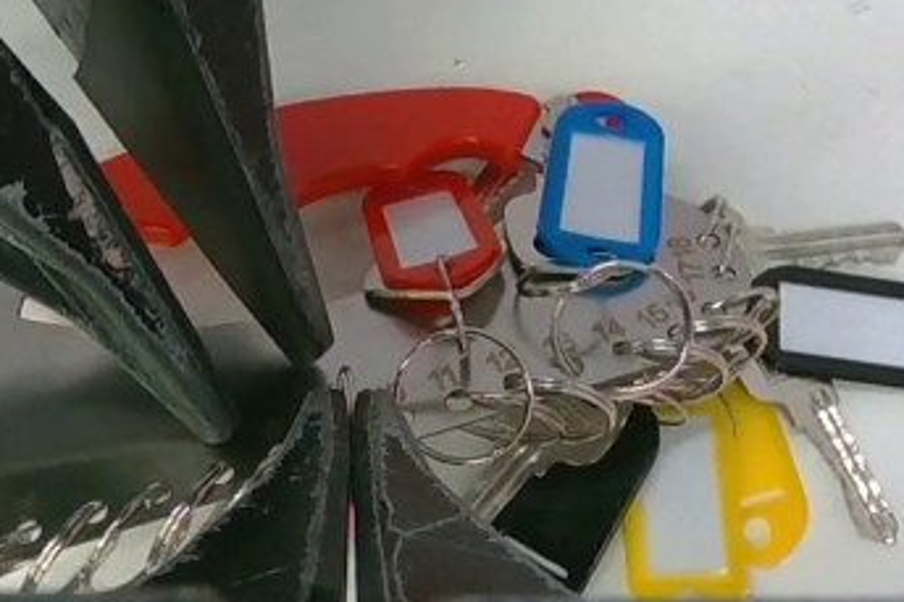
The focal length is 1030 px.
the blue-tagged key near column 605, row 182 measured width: 0.8 in.
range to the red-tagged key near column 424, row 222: 7.3 in.
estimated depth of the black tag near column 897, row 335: 8.1 in.
